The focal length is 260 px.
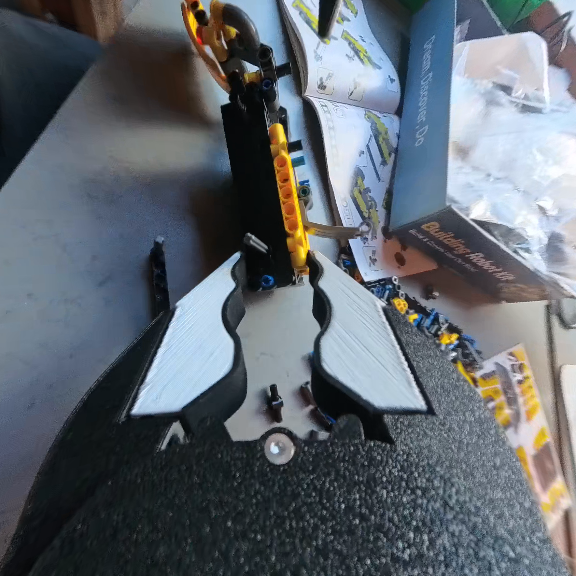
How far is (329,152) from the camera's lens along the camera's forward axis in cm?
23.1

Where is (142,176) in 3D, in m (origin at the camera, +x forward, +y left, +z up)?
(0.162, 0.093, 0.072)

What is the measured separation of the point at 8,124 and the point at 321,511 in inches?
12.18

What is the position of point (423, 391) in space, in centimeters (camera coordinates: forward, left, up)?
(6.9, -3.4, -2.6)

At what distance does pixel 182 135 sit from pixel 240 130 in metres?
0.071

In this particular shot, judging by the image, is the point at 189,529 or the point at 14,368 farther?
the point at 14,368

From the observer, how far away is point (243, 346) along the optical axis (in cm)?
17.7

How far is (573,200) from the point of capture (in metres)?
0.314

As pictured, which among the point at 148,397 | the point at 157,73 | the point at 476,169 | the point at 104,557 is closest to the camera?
the point at 104,557

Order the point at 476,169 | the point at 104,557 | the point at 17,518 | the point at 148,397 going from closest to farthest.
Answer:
the point at 104,557 → the point at 148,397 → the point at 17,518 → the point at 476,169

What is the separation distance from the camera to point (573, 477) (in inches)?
13.74

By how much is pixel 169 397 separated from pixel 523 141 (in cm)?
35.2

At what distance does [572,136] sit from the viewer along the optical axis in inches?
9.77

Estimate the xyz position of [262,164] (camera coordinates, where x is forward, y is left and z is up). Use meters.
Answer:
(0.134, 0.014, 0.064)

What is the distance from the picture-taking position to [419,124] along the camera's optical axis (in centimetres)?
25.8

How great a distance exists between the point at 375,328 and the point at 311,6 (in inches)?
13.55

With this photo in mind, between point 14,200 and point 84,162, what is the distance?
0.040 meters

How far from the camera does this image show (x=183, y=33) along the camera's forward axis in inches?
7.55

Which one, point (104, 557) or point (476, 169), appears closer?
point (104, 557)

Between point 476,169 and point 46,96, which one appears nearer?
point 46,96

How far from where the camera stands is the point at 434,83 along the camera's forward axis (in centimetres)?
25.8

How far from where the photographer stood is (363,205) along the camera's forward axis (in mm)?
247

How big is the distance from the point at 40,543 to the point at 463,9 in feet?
1.725
